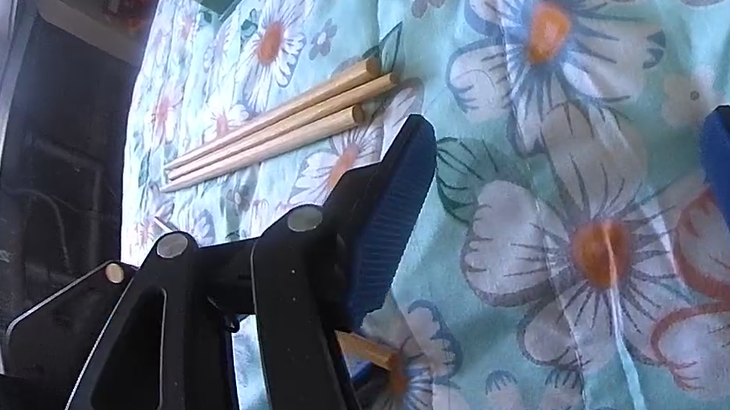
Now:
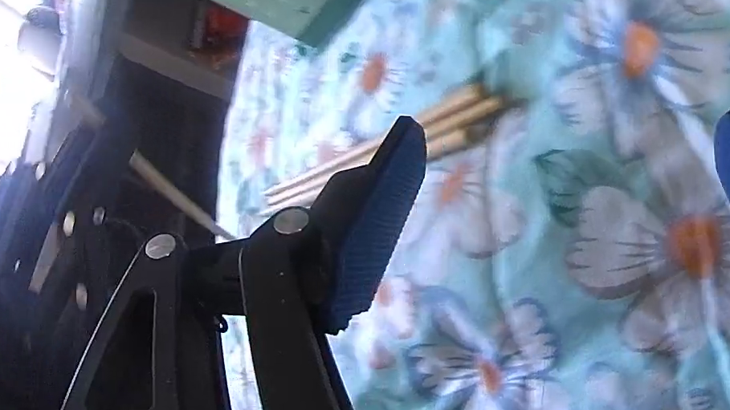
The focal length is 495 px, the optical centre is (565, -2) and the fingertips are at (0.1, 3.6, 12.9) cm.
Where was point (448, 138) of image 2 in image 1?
[338, 117]
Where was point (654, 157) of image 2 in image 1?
[559, 152]
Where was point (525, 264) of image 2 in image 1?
[418, 262]
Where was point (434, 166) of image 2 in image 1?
[323, 147]
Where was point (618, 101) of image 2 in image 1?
[521, 87]
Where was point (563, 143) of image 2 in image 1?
[459, 130]
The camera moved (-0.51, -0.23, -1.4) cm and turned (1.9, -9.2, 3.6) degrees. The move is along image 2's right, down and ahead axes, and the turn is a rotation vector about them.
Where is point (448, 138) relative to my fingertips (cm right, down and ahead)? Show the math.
Same point in image 1: (338, 117)
Lens distortion: too large to triangulate
Depth by eye ≈ 18.6 cm
Right of the camera ≈ -4.6 cm
Down from the camera ≈ 5.5 cm
From the fingertips = (right, down, depth) - fingertips = (-4.6, 5.5, 18.6) - (0.1, 3.6, 12.9) = (-4.7, 1.9, 5.7) cm
Would closing now pinch that exact spot? no
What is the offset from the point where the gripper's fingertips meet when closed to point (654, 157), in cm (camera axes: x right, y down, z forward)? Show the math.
Same point in image 1: (559, 152)
Lens distortion: too large to triangulate
Depth by eye ≈ 13.6 cm
Right of the camera ≈ 2.6 cm
Down from the camera ≈ 4.6 cm
From the fingertips = (right, down, depth) - fingertips = (2.6, 4.6, 13.6) - (0.1, 3.6, 12.9) = (2.5, 1.0, 0.7) cm
Would closing now pinch that exact spot? maybe
